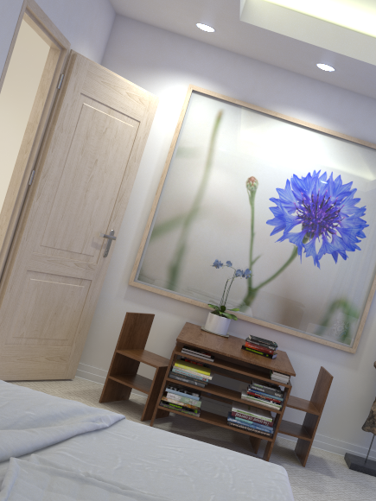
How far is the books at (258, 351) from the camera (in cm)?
496.7
